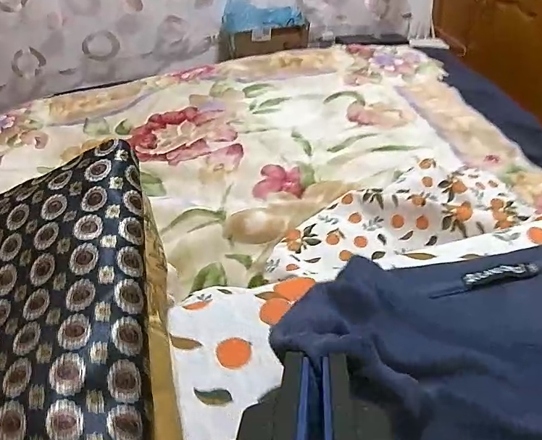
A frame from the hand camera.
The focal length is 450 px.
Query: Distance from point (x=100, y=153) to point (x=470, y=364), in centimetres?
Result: 21.7
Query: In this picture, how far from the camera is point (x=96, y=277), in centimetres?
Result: 16.8
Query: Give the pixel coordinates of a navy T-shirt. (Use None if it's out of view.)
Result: (x=530, y=389)
